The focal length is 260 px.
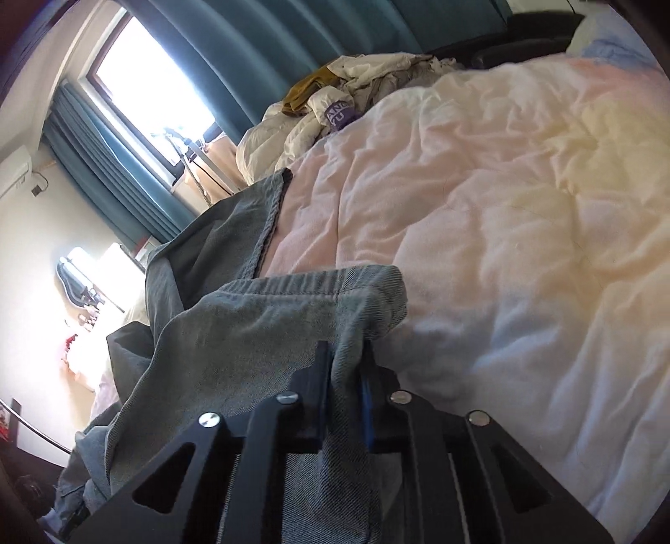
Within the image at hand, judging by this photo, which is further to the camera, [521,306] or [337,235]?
[337,235]

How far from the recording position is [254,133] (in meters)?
0.90

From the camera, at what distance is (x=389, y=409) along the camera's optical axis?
2.87 inches

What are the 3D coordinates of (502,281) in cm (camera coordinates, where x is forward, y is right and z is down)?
(11.9, 8.7, 0.0)

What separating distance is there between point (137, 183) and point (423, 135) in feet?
5.97

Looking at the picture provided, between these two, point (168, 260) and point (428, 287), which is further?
point (168, 260)

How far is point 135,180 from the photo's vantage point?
3.957 ft

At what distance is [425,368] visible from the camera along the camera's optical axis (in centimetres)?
12.1

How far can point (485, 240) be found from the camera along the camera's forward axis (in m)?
0.14

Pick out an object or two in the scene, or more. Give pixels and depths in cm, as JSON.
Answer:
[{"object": "quilt", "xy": [502, 218], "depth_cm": 13.8}, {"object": "jeans", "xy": [268, 330], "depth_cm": 14.2}]

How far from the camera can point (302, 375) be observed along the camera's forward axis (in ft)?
0.31

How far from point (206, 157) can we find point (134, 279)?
0.81 m

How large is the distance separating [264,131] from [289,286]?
990 mm

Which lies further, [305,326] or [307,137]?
[307,137]

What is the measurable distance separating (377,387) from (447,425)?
1.11 inches

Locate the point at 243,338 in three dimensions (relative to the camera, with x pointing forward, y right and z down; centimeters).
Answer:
(14.8, -6.0, 3.5)

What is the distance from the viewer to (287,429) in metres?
0.07

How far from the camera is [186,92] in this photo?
1.03m
